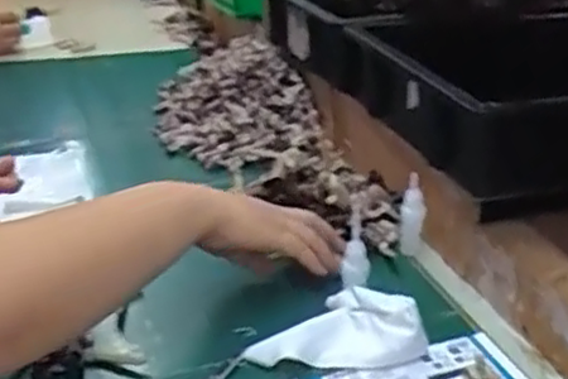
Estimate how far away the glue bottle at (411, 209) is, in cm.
80.8
